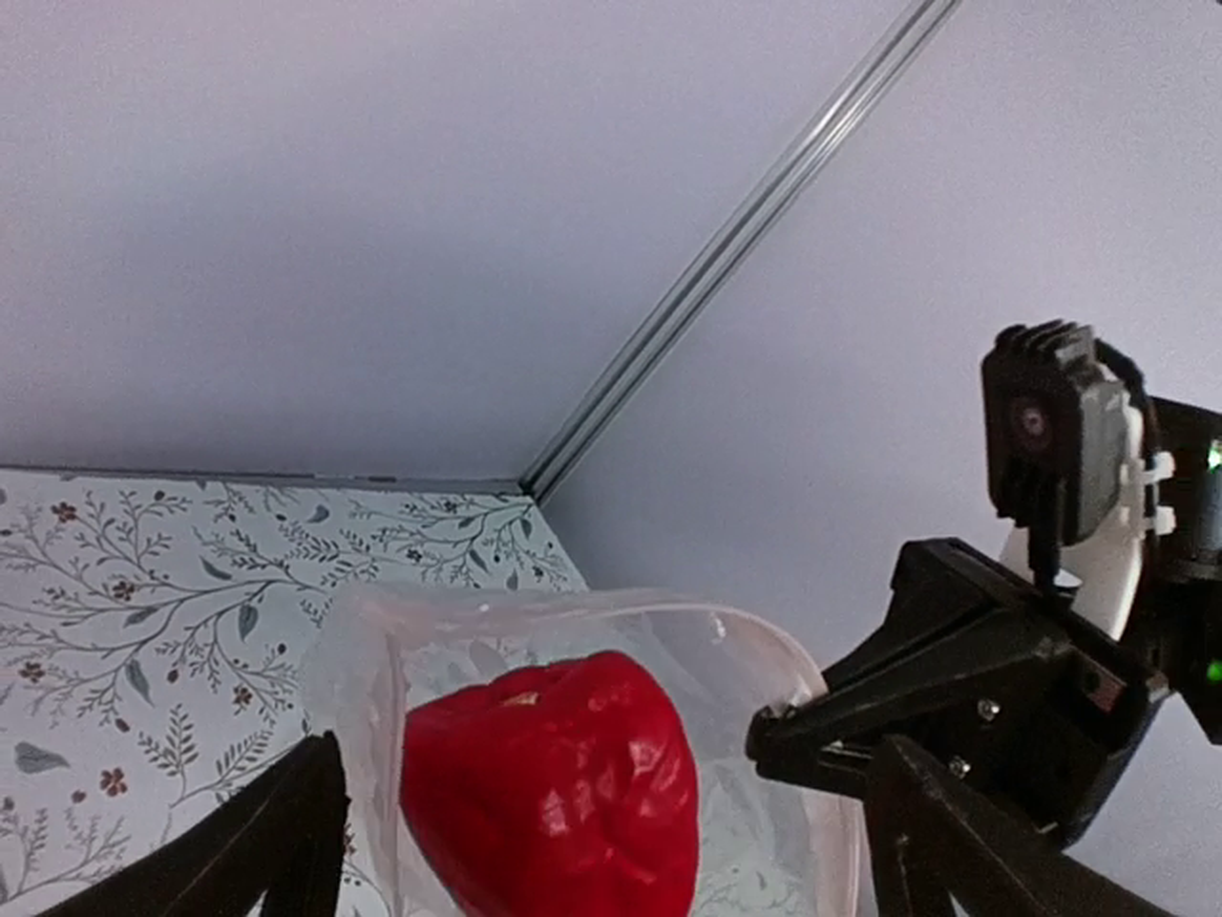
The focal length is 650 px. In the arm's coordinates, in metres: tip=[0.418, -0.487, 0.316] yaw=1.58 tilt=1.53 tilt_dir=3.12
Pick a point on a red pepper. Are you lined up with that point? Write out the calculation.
Red pepper: pixel (548, 788)
Where the gripper would land if it went straight down: (499, 847)
Offset right in the picture ≈ 0.003 m
Offset up in the picture ≈ 0.010 m
Picture right, in the arm's axes = (cos(yaw), sin(yaw)) = (cos(1.58), sin(1.58)) = (-0.009, 1.000)
Picture up, in the arm's axes = (-sin(yaw), cos(yaw)) = (-1.000, -0.009)
Move = offset right · picture right + offset up · picture up = 0.003 · (-0.009, 1.000) + 0.010 · (-1.000, -0.009) = (-0.010, 0.003) m
New position = tip + move = (0.418, -0.487) + (-0.010, 0.003) = (0.408, -0.484) m
Length of the move = √((-0.010)² + 0.003²) = 0.010 m
Lined up (within 0.02 m)? 0.010 < 0.02, so yes
